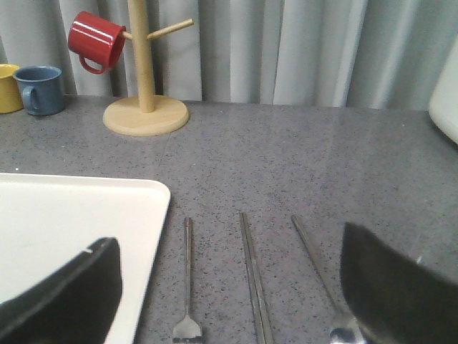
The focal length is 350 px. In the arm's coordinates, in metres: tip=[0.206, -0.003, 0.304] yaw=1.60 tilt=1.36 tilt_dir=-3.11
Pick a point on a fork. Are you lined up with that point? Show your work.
Fork: at (187, 331)
Going straight down, the gripper lands: below the picture
Gap right in the picture ≈ -0.039 m
Gap up in the picture ≈ 0.095 m
Picture right, in the arm's axes = (cos(yaw), sin(yaw)) = (cos(1.60), sin(1.60)) = (-0.029, 1.000)
Picture up, in the arm's axes = (-sin(yaw), cos(yaw)) = (-1.000, -0.029)
Move = gap right * picture right + gap up * picture up = -0.039 * (-0.029, 1.000) + 0.095 * (-1.000, -0.029) = (-0.094, -0.042) m
Target = tip + move = (0.206, -0.003) + (-0.094, -0.042) = (0.112, -0.045) m
Length of the move = sqrt((-0.094)^2 + (-0.042)^2) = 0.103 m
Lined up (within 0.02 m)? 0.103 >= 0.02, so no
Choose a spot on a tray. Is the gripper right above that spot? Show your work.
Tray: at (53, 215)
Going straight down, the gripper lands: below the picture
Gap right in the picture ≈ -0.208 m
Gap up in the picture ≈ 0.236 m
Picture right, in the arm's axes = (cos(yaw), sin(yaw)) = (cos(1.60), sin(1.60)) = (-0.029, 1.000)
Picture up, in the arm's axes = (-sin(yaw), cos(yaw)) = (-1.000, -0.029)
Move = gap right * picture right + gap up * picture up = -0.208 * (-0.029, 1.000) + 0.236 * (-1.000, -0.029) = (-0.230, -0.215) m
Target = tip + move = (0.206, -0.003) + (-0.230, -0.215) = (-0.024, -0.218) m
Length of the move = sqrt((-0.230)^2 + (-0.215)^2) = 0.315 m
Lined up (within 0.02 m)? 0.315 >= 0.02, so no
